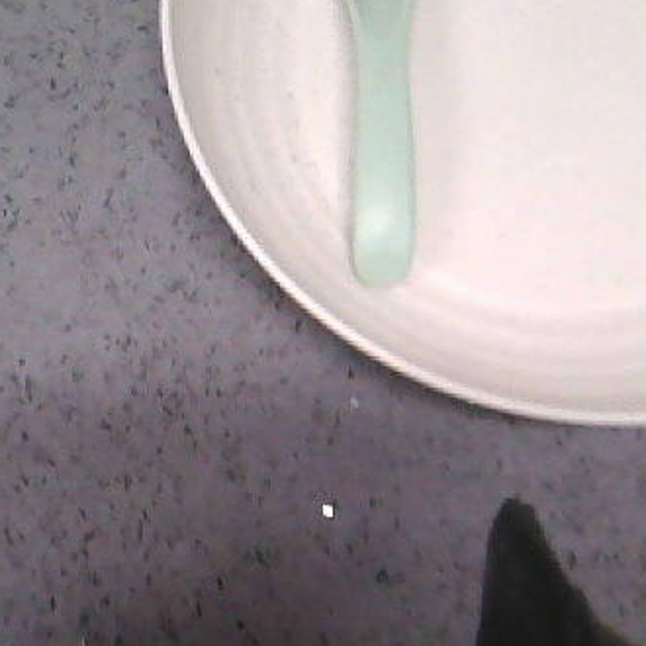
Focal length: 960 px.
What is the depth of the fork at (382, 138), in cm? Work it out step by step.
Real size ≈ 1.6 cm
Edges: (355, 138), (412, 138)
Size in the image = 412 - 355 = 57 px
Distance from the camera = focal length * real size / size in the image = 960 * 1.6 / 57 = 26.9 cm
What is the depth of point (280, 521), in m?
0.25
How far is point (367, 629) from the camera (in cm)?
24.6
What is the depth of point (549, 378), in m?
0.25
